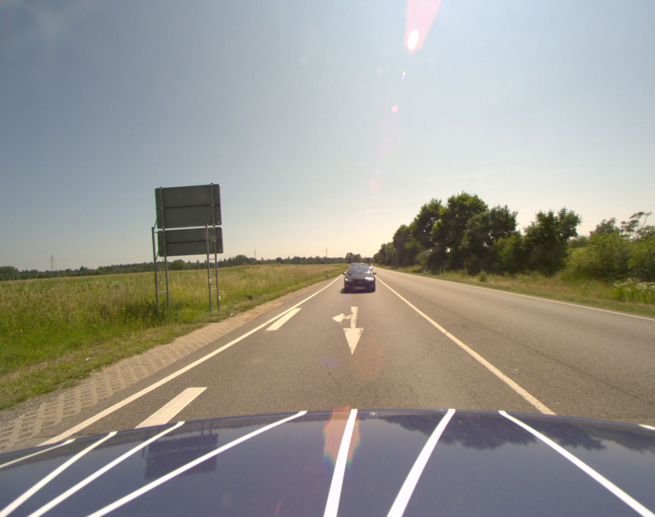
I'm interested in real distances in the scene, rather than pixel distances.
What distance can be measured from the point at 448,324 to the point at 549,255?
16.3m

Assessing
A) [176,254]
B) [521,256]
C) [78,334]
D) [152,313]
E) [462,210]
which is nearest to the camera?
[78,334]

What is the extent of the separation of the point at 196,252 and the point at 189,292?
4078mm

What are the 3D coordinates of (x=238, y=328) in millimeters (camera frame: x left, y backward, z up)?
(2343, -8004, -1887)

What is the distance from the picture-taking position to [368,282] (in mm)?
14989

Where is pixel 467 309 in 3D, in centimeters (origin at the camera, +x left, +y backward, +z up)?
(-475, -920, -172)

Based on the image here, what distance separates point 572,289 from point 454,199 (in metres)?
25.2

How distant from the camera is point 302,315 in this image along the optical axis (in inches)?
371

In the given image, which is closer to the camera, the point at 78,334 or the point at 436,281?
the point at 78,334

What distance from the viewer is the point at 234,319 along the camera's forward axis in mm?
9424

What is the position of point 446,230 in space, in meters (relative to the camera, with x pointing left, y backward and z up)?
(-14.90, -34.50, 3.42)

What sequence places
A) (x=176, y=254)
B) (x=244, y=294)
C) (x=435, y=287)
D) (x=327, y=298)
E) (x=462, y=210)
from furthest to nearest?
(x=462, y=210) → (x=435, y=287) → (x=244, y=294) → (x=327, y=298) → (x=176, y=254)

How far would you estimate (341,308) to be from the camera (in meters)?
10.6

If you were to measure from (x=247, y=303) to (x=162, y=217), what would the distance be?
5.14 m

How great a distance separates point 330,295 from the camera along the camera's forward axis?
14849mm

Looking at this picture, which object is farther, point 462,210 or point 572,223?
point 462,210

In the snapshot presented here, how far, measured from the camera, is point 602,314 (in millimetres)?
7539

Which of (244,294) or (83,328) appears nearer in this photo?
(83,328)

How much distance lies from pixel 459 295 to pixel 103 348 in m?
12.9

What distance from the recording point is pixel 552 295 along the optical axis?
11618 mm

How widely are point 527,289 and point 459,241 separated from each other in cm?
2035

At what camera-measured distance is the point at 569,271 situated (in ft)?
52.0

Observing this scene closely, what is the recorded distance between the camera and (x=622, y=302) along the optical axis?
890 cm
